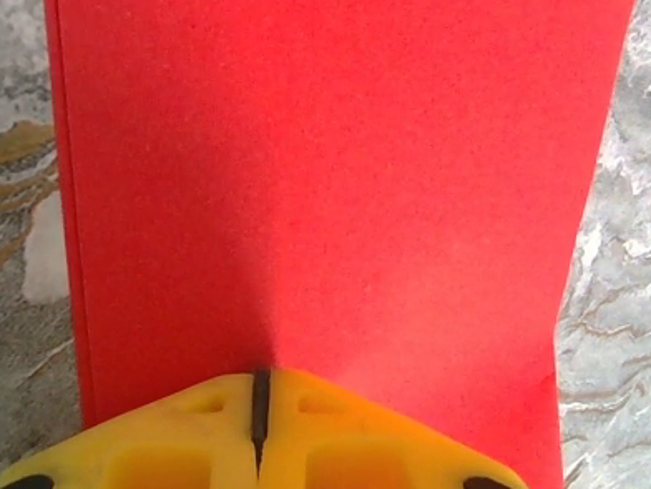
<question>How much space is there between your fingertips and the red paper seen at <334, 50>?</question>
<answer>I estimate 5.1 centimetres.</answer>
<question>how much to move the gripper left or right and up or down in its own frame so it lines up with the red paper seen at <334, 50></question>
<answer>It's 0.9 centimetres to the right and 5.0 centimetres up.</answer>
